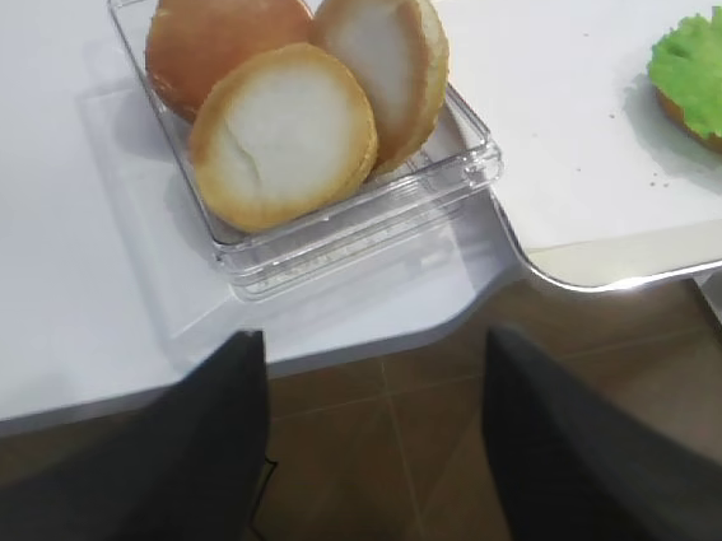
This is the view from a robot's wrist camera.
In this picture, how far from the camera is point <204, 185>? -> around 11.9 inches
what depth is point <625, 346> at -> around 44.4 inches
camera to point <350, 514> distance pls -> around 39.0 inches
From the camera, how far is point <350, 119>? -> around 11.6 inches
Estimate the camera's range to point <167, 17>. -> around 13.3 inches
